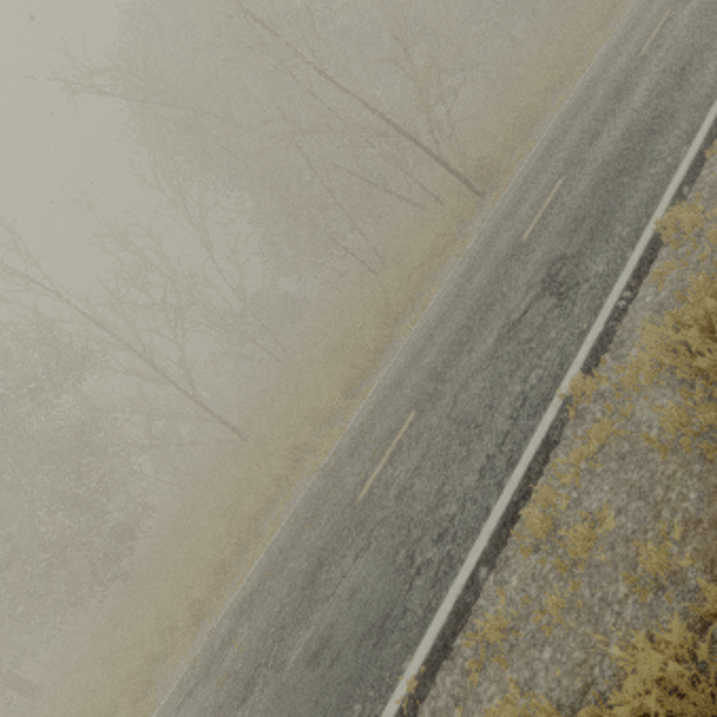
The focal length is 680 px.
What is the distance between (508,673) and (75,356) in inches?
766

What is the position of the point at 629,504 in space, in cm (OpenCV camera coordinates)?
(221, 116, 543)

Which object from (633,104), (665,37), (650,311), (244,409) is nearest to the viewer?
(650,311)

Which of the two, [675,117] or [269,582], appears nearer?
[675,117]

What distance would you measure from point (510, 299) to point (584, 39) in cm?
1444

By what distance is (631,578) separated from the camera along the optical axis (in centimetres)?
489

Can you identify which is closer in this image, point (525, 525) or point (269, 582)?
point (525, 525)

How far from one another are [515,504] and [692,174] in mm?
4538

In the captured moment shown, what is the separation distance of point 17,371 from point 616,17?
2333 centimetres

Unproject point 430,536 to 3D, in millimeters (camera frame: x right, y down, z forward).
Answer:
(843, 1885, 7695)

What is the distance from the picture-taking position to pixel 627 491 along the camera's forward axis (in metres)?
5.54

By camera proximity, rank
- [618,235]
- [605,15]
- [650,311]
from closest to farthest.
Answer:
[650,311] < [618,235] < [605,15]

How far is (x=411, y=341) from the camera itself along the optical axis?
1377 cm

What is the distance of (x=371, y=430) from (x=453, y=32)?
2247 centimetres

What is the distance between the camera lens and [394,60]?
52.4 feet

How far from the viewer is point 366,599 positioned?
26.5 feet

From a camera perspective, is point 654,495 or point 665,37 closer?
point 654,495

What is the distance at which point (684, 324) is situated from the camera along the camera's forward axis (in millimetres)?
5617

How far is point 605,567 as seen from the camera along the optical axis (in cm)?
526

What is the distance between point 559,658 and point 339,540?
5.02m

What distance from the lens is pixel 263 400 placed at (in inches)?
1041

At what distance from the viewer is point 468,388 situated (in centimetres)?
925

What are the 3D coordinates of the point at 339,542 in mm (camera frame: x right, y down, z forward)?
(-174, 2441, 9852)
